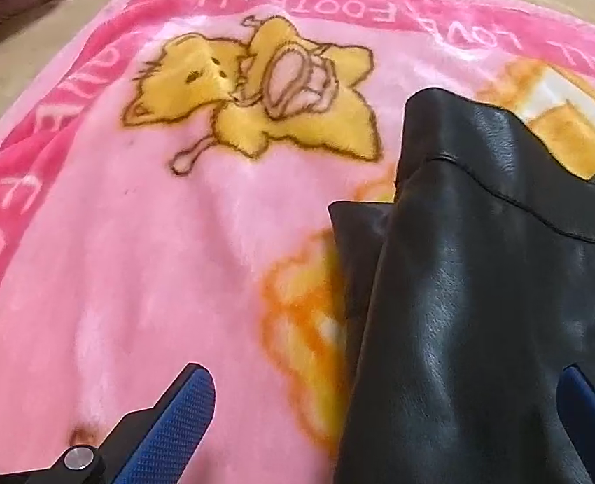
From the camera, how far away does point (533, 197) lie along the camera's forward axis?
0.159 meters

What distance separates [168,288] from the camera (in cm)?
19.6

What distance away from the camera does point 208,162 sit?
0.821 feet

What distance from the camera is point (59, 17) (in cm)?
47.1

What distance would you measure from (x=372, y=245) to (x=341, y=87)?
0.176 m

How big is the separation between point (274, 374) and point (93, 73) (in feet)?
0.994

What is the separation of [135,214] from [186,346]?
8.7 cm

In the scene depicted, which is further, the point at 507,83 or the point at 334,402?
the point at 507,83

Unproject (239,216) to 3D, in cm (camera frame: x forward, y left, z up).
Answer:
(22.3, 3.0, 1.3)

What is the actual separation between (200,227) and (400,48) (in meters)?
0.261

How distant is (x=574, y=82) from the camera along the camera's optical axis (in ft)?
1.136

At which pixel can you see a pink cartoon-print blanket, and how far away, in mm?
[104,241], 215 mm

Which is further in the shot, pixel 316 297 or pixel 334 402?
pixel 316 297

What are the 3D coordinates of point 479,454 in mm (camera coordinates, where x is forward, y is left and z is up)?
(102, -49, -60)

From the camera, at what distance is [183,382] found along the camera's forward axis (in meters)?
0.107

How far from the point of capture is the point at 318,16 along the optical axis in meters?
0.396

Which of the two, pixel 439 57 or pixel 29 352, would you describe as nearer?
pixel 29 352

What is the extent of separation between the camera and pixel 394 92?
308 millimetres
